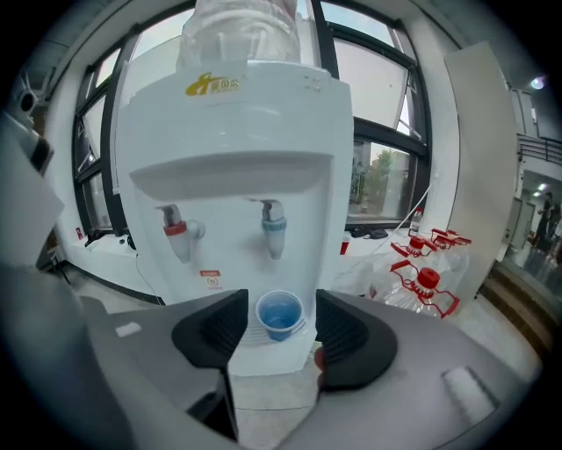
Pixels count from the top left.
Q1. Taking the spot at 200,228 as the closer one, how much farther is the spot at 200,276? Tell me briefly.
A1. Depth difference is 2.6 cm.

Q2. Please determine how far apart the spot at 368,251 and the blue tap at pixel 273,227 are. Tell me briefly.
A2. Straight line: 68.1 cm.

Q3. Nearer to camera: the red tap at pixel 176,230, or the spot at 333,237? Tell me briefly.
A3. the red tap at pixel 176,230

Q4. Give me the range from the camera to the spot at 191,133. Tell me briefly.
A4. Its depth is about 9.5 cm.

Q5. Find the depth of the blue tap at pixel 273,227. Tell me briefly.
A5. Around 12.3 cm.

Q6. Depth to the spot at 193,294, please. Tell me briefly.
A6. I'd estimate 19.7 cm.

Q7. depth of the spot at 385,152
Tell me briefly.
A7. It's roughly 86.1 cm from the lens.

